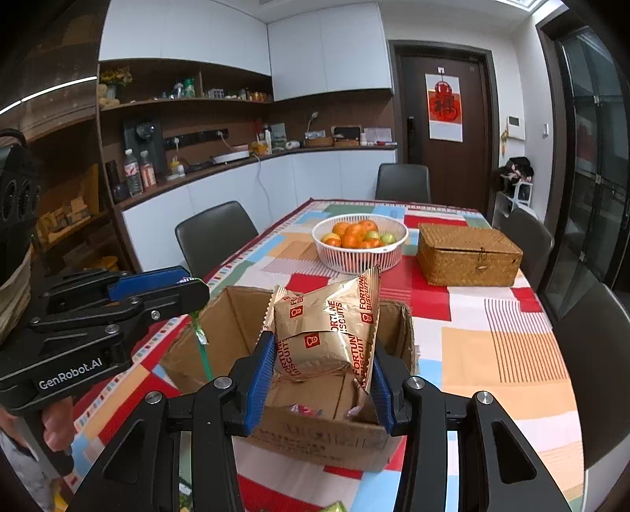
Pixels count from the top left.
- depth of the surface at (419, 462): 4.4 centimeters
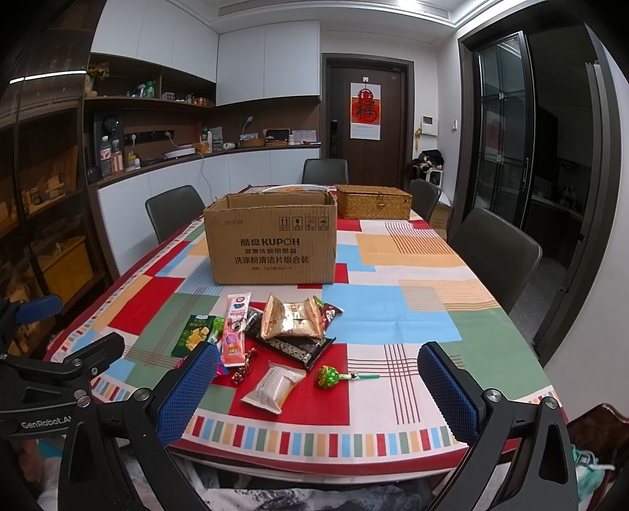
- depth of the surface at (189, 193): 110.9 centimeters
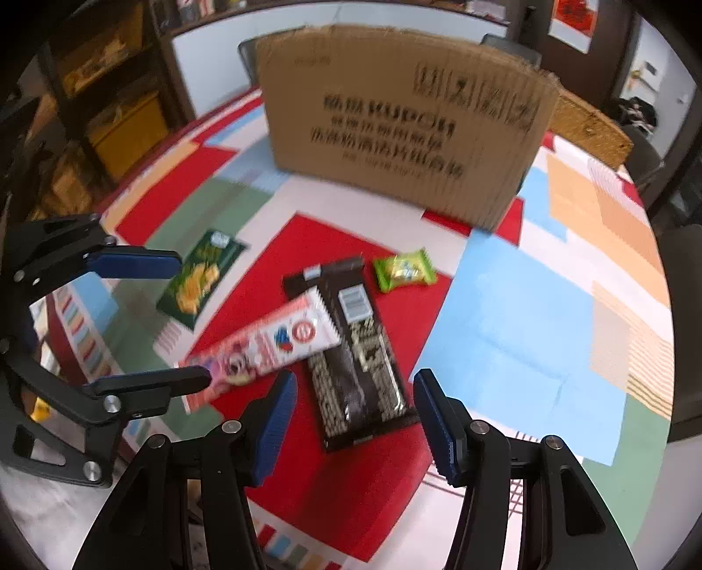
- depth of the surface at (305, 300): 17.4 centimeters
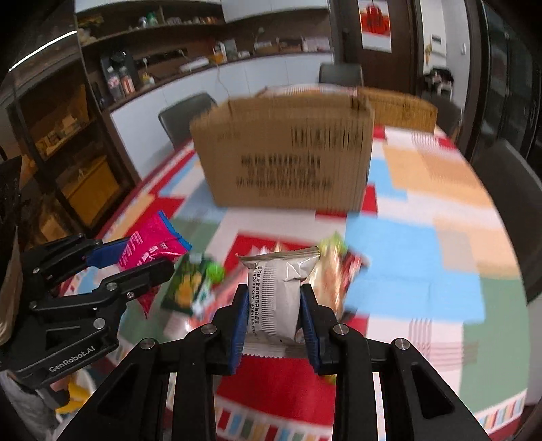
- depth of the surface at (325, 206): 29.3 centimeters
